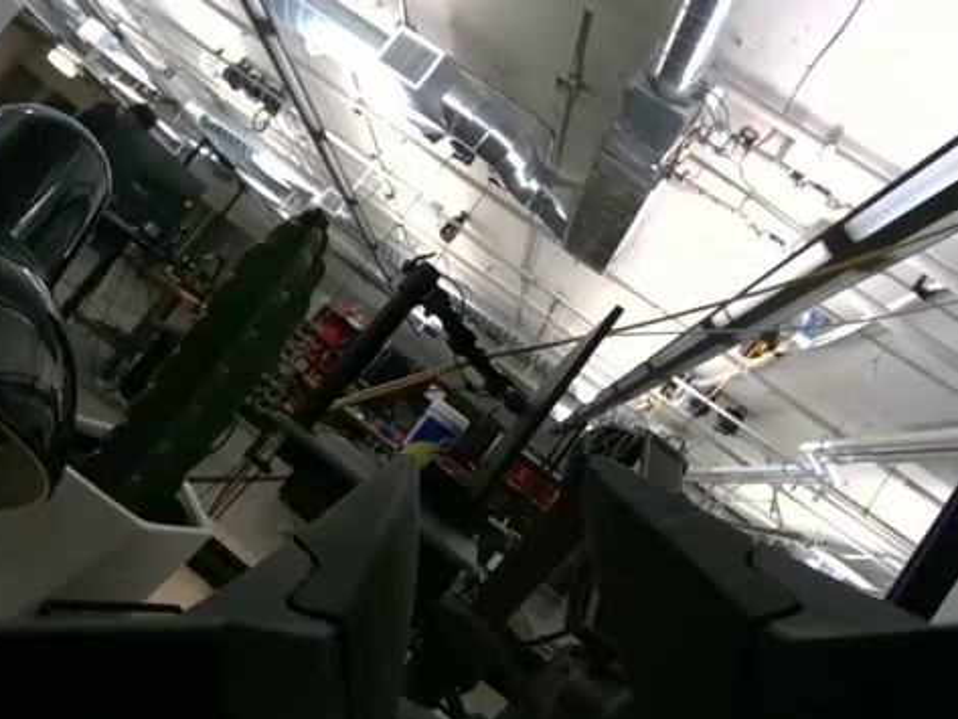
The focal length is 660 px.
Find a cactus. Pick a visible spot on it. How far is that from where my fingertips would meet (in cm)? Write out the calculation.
Where the fingertips would meet: at (506, 485), depth: about 11.0 cm
Cactus: at (158, 444), depth: about 43.2 cm
Forward = object depth - fingertip depth = 43.2 - 11.0 = 32.2 cm
Right of the fingertips: about -19.9 cm
Down from the fingertips: about 3.0 cm
Total distance = sqrt(forward^2 + right^2 + down^2) = sqrt(32.2^2 + (-19.9)^2 + 3.0^2) = 38.0 cm
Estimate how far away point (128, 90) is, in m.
5.11
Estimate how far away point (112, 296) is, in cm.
378.8
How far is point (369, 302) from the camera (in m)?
5.30
